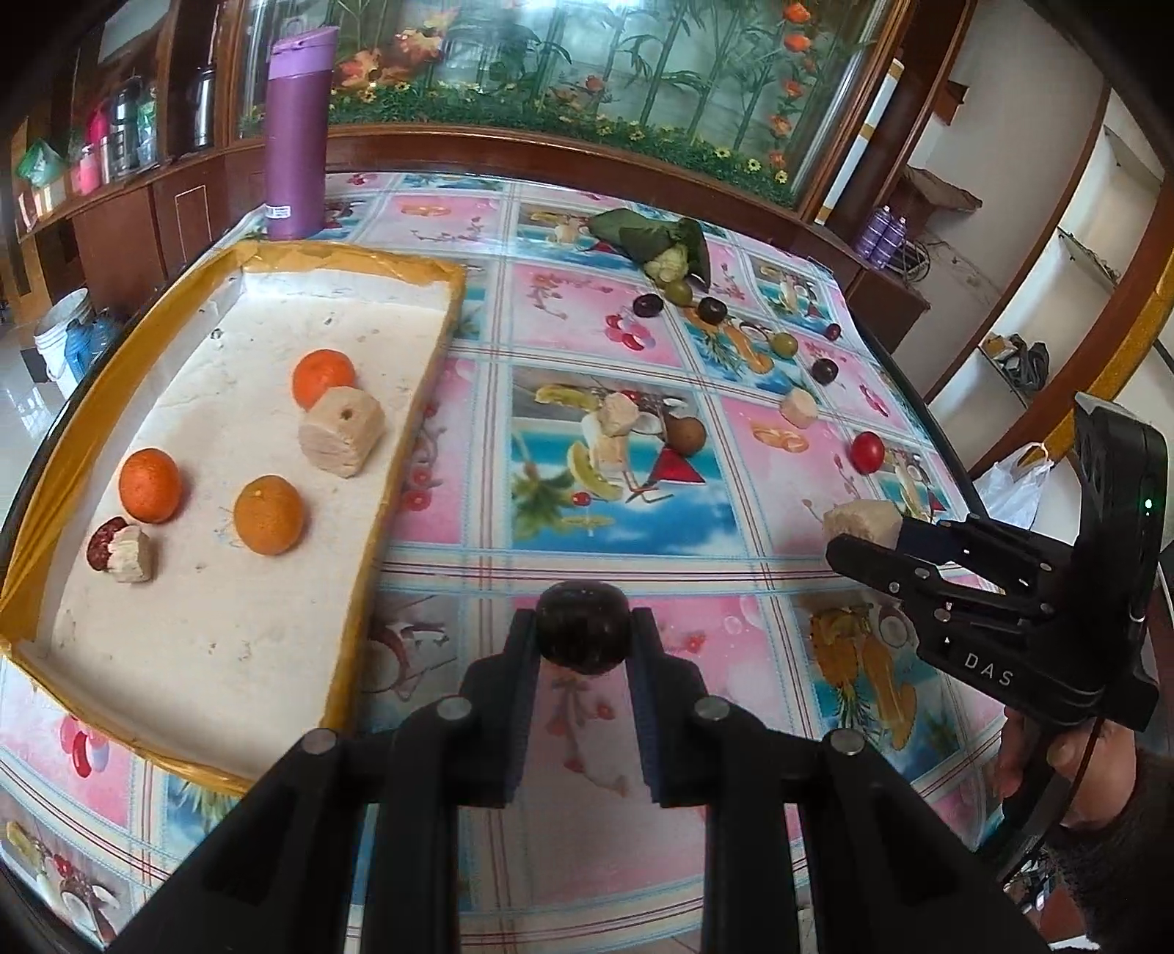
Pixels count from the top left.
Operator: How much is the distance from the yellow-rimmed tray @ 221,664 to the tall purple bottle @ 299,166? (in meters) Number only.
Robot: 0.410
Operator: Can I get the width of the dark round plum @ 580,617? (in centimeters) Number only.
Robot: 2.4
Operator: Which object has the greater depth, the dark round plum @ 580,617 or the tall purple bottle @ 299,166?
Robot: tall purple bottle
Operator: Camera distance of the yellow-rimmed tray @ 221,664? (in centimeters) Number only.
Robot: 12.8
